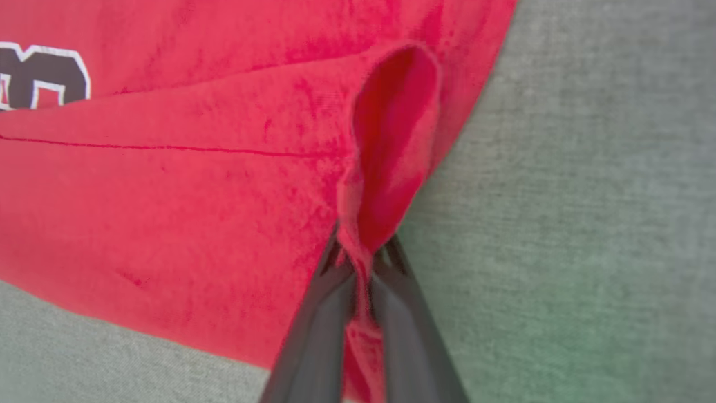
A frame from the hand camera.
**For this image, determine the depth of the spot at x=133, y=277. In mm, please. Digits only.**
127

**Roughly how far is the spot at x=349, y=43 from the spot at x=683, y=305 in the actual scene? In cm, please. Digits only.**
10.3

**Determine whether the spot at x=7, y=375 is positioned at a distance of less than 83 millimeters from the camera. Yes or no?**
no

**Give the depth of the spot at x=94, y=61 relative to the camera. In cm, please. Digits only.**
12.0

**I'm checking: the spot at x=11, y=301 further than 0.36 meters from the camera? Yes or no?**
no

